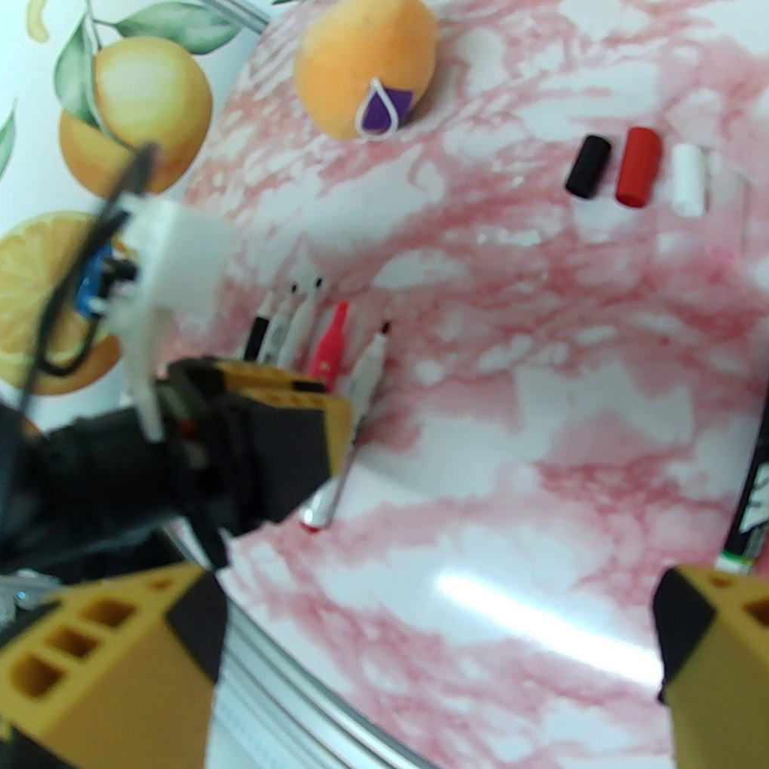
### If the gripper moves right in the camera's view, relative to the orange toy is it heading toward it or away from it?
away from it

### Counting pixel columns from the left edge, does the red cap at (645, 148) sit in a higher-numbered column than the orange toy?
yes

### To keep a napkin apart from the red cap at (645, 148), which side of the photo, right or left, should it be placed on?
left

